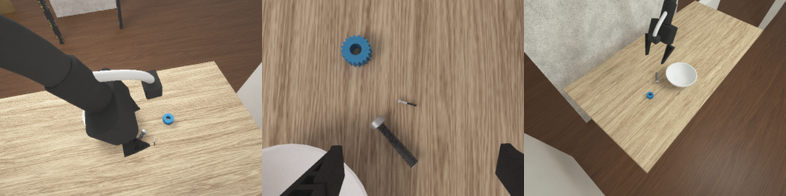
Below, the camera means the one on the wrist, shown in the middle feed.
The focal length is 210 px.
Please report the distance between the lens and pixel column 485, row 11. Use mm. 255 mm
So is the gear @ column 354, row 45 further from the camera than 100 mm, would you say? Yes
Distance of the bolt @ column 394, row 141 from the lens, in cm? 23.1 cm
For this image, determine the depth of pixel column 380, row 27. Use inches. 10.1 in
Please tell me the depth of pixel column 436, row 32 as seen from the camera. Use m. 0.254 m
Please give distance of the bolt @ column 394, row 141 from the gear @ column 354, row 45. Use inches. 4.7 in
